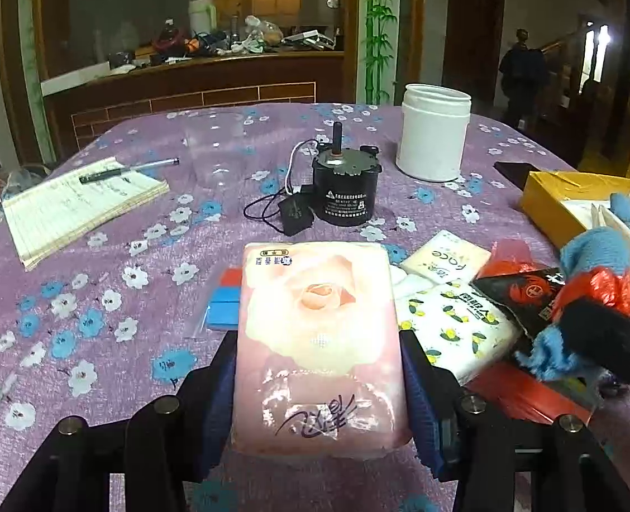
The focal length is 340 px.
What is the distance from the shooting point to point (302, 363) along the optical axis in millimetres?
100

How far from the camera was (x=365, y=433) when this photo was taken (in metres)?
0.09

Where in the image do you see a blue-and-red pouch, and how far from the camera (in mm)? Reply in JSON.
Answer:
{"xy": [225, 302], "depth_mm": 208}

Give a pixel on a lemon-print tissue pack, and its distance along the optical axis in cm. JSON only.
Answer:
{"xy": [454, 324], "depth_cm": 15.2}

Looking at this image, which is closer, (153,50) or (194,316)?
(194,316)

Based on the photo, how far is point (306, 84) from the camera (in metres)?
1.11

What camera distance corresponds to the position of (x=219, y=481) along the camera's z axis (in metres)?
0.13

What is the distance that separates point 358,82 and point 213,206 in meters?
1.18

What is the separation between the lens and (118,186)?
36.9cm

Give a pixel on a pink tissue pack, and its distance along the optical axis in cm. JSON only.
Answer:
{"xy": [317, 347], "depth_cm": 10.4}

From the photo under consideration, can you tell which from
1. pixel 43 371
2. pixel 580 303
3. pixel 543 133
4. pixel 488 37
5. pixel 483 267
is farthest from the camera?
pixel 488 37

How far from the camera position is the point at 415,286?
8.36 inches

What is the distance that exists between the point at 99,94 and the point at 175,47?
0.34 meters

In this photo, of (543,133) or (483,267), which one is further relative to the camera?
(543,133)

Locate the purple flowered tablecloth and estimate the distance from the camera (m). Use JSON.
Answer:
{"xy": [57, 330], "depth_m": 0.189}

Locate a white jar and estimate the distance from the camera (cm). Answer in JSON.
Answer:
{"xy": [432, 130], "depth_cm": 35.4}

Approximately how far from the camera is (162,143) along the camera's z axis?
0.49 meters

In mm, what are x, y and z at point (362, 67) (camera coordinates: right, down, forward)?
(191, -757, 1230)

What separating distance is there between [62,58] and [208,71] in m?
0.73

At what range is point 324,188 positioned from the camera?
0.29 m

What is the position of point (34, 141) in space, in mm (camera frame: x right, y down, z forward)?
(-1300, -520, 1137)

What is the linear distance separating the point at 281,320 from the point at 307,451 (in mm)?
42
